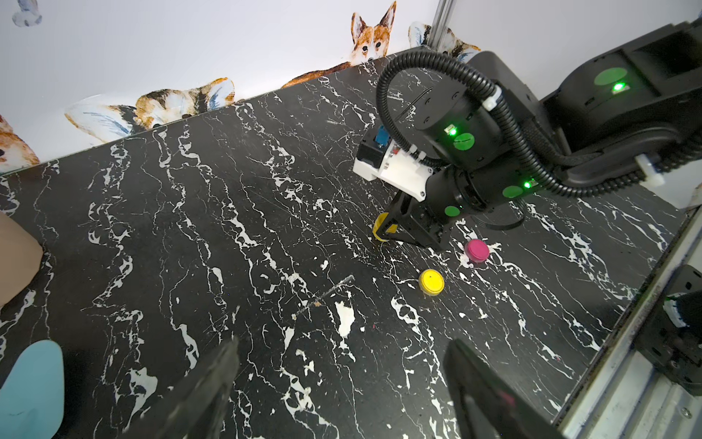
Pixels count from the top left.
Q: If I push the red lid at (476, 247) from its right side, will it move away from the centre or toward the centre of the photo? Format: JSON
A: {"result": "toward the centre"}
Q: Would a gripper starting at the right edge of the image have more or less risk of hitting the red lid at (476, 247) than one at the left edge? Format: JSON
A: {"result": "more"}
